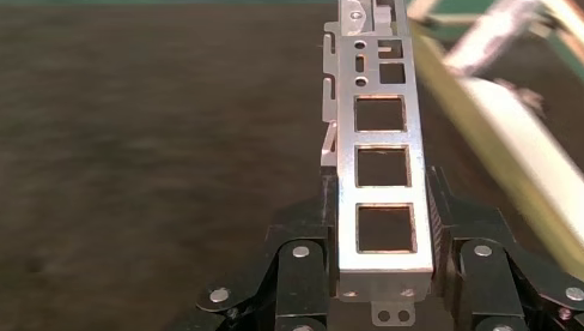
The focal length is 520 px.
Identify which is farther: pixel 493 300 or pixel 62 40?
pixel 62 40

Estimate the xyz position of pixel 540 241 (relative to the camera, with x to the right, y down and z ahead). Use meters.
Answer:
(0.192, 0.059, 0.382)

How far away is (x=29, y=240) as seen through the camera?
0.242 m

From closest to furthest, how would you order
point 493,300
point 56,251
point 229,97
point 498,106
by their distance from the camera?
point 493,300 → point 56,251 → point 229,97 → point 498,106

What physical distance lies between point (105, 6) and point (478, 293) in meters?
0.305

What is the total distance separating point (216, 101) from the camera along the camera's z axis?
32.8 centimetres

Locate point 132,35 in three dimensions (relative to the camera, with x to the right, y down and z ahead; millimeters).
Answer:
(-96, -79, 331)

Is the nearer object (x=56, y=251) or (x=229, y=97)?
(x=56, y=251)

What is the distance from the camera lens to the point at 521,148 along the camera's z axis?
0.540 m

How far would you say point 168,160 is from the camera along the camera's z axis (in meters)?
0.292

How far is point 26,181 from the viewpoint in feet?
0.840

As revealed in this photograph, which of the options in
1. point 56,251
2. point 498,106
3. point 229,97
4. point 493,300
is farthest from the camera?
point 498,106

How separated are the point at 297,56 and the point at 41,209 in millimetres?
201

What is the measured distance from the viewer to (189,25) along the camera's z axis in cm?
35.5

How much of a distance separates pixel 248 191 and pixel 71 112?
10.0 cm

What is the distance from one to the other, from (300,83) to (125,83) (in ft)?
0.384

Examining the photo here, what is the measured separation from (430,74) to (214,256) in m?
0.252

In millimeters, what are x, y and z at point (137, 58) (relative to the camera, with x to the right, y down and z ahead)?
(-91, -63, 323)

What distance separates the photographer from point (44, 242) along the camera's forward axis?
0.797 feet

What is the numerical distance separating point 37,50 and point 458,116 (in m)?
0.296

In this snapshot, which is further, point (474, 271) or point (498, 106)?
point (498, 106)

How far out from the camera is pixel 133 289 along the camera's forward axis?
0.245 m

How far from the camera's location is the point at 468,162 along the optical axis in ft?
1.289
